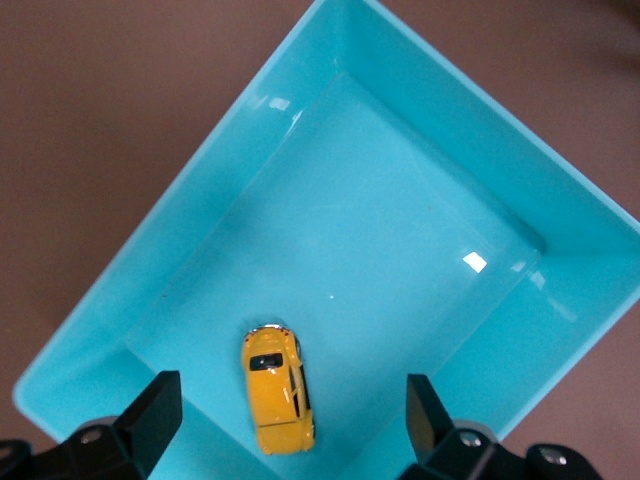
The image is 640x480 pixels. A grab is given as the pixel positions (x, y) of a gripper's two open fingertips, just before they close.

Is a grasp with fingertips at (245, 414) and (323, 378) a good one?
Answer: Yes

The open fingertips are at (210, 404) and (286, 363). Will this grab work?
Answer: No

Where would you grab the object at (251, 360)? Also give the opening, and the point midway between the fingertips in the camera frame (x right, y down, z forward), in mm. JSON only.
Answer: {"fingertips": [[241, 391], [319, 382]], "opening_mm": 66, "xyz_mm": [-35, 120, 319]}

